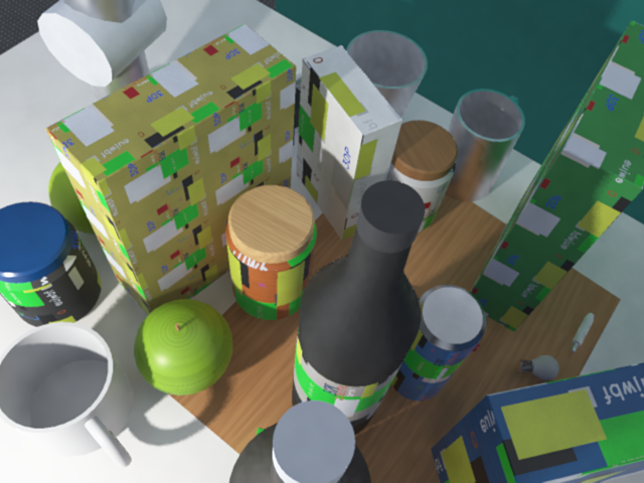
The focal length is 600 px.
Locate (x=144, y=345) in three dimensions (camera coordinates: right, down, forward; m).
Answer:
(-0.138, 0.081, 0.480)

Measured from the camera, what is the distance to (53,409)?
20.07 inches

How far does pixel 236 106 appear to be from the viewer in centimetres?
41.7

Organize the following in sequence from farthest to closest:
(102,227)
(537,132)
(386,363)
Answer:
(537,132) → (102,227) → (386,363)

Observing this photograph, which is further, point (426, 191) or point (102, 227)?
point (426, 191)

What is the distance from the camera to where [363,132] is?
478 mm

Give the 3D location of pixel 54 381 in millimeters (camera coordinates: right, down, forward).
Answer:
(-224, 118, 521)

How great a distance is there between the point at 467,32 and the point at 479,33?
2.1 centimetres

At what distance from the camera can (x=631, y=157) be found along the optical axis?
38.4cm

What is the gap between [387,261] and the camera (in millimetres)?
290

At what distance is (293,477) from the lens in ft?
0.70

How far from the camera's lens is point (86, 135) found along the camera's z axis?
38.8cm

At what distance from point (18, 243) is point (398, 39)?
1.428 ft

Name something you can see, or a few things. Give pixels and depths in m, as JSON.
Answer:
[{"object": "jar", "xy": [271, 250], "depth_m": 0.464}, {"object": "mug", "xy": [478, 150], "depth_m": 0.581}, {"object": "box", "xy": [605, 423], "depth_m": 0.373}, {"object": "cup", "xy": [390, 64], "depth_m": 0.694}]

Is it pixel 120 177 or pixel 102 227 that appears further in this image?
pixel 102 227

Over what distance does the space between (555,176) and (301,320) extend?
0.20 metres

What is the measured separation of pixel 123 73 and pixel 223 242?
17.4 centimetres

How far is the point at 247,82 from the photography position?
42.2cm
